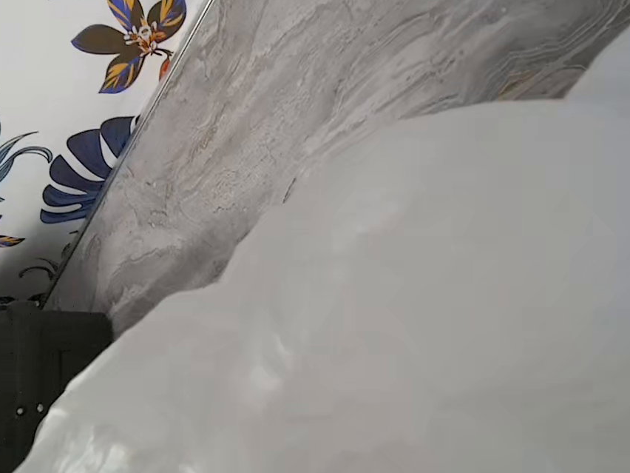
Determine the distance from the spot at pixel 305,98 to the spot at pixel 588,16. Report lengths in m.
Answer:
The distance is about 0.182 m.
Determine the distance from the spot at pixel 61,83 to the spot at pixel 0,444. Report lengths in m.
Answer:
The distance is about 0.350 m.
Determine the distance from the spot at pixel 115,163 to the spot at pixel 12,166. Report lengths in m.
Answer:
The distance is about 0.124 m.
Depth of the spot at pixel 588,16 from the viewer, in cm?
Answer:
Around 25.8 cm.
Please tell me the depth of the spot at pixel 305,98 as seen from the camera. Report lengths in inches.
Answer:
It's about 14.9 in away.
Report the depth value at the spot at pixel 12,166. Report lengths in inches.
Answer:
It's roughly 21.7 in from the lens.
